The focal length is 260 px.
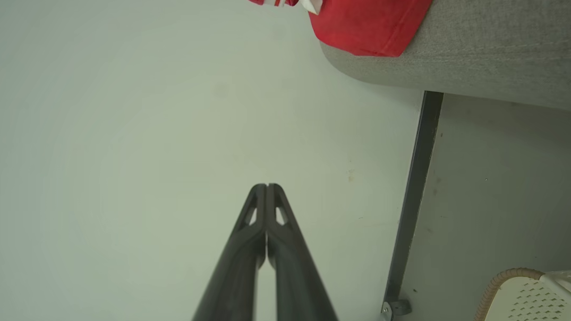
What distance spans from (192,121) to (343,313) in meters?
0.76

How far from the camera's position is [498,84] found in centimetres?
18.1

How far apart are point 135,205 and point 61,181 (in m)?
0.15

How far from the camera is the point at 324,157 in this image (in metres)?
0.62

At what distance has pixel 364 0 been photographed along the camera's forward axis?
0.597 ft

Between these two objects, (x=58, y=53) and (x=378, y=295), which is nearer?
(x=58, y=53)

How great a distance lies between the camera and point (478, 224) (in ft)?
1.78

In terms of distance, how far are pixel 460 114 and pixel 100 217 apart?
842mm

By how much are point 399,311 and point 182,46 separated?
3.000 feet

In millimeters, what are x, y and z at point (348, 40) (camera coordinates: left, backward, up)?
(-53, -229, 101)

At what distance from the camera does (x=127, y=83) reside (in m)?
0.50

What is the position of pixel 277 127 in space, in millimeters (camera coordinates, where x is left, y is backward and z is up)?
(17, -573, 72)

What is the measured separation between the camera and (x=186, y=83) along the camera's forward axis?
51.4cm

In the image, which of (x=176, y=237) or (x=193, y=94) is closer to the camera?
(x=193, y=94)

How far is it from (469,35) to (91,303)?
916 mm

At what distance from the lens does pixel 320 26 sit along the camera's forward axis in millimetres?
238

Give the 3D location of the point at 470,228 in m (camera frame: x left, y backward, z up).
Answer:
(-0.408, -0.562, -0.150)

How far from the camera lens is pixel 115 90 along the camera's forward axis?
1.623 feet

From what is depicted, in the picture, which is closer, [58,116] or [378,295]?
[58,116]

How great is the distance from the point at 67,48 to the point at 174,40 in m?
0.19

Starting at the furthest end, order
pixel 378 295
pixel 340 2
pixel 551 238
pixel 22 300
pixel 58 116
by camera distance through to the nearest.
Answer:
pixel 378 295
pixel 22 300
pixel 58 116
pixel 551 238
pixel 340 2

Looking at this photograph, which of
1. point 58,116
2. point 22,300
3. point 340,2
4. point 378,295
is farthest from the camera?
point 378,295

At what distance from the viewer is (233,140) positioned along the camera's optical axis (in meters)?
0.57
